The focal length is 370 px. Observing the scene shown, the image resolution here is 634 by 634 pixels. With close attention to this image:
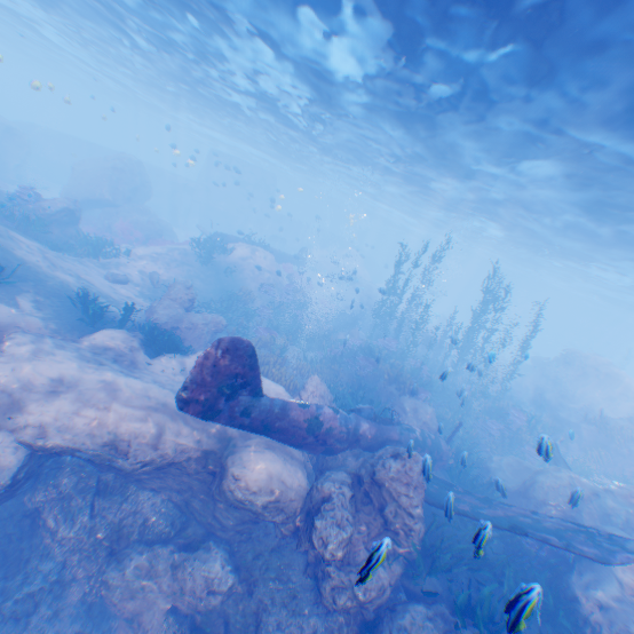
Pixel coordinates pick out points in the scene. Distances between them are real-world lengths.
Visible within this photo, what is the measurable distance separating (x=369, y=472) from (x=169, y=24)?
2201 centimetres

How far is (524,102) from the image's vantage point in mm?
12097

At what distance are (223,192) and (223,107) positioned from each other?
1717cm

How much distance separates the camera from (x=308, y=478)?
32.2ft

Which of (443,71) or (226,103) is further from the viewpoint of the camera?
(226,103)

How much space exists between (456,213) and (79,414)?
34.6 meters

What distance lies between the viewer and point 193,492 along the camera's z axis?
32.1 ft

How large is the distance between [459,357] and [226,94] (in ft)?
81.2

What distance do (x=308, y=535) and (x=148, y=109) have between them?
59.9 metres

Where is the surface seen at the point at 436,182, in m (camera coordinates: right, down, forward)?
(8.76, -9.85, 26.69)

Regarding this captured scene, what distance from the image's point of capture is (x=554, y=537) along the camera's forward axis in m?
8.25

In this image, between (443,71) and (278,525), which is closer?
(278,525)

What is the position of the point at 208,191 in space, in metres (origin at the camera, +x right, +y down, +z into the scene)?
(-13.77, -15.98, 46.68)

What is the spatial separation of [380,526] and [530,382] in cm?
2797

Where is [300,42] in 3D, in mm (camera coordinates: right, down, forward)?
(-651, -10819, 14389)

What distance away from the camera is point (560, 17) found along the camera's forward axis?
8241 mm

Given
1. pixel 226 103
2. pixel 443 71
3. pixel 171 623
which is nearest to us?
pixel 171 623

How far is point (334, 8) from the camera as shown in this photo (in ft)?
37.2

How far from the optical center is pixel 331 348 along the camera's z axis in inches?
778

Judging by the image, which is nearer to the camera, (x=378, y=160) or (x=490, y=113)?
(x=490, y=113)

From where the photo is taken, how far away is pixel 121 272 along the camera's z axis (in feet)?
61.9

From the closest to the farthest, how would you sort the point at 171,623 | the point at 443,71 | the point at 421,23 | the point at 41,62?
the point at 171,623 < the point at 421,23 < the point at 443,71 < the point at 41,62

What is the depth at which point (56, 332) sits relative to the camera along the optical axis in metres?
11.1
